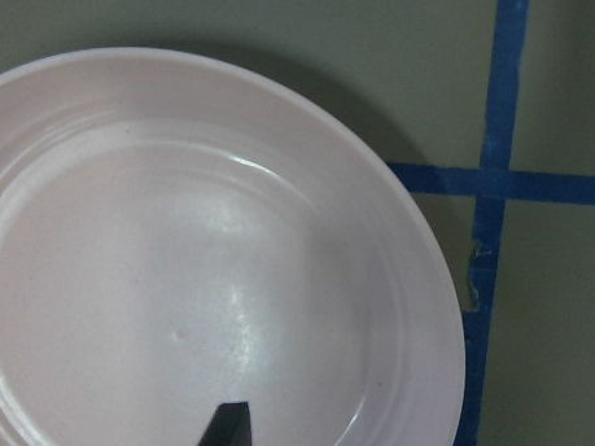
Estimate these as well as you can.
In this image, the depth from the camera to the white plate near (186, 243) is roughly 0.208 metres.
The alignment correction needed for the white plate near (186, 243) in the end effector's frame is 0.079 metres left and 0.037 metres up.
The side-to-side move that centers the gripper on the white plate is 0.079 metres left.
